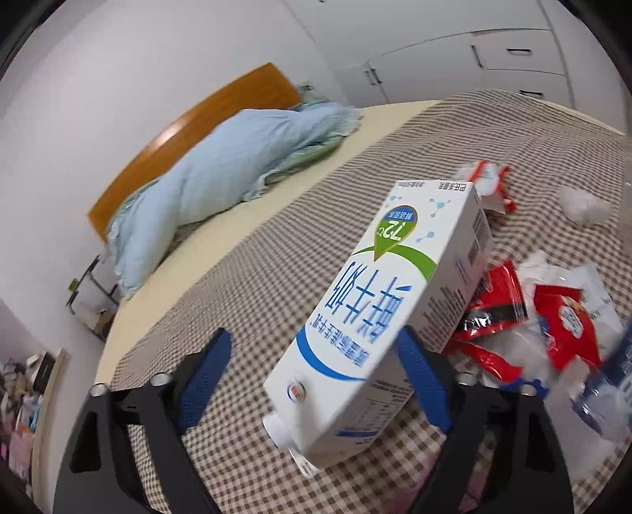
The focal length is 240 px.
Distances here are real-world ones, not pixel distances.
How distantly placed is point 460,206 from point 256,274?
406mm

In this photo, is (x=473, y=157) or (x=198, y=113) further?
(x=198, y=113)

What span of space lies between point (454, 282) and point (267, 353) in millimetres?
260

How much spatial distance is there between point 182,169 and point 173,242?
38.1 centimetres

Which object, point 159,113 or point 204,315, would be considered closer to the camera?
point 204,315

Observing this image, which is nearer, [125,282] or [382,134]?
[382,134]

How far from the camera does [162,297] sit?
28.06 inches

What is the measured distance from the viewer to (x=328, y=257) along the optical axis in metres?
0.395

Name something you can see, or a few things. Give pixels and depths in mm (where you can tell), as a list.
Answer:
- milk carton (379, 316)
- wrappers (513, 316): 154 mm

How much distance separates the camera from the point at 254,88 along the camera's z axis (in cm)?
137.0

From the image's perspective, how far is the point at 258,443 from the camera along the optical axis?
220 mm

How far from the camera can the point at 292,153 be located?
2.729 feet

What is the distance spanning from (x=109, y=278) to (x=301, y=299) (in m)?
1.739

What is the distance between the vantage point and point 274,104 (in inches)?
57.84

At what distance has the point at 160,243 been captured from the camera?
1.027m

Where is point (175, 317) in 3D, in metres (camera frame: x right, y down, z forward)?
(-0.363, 0.137, 0.555)

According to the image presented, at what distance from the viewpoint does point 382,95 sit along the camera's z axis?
1362 mm

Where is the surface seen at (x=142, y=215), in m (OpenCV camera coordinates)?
(-0.919, -0.266, 1.058)
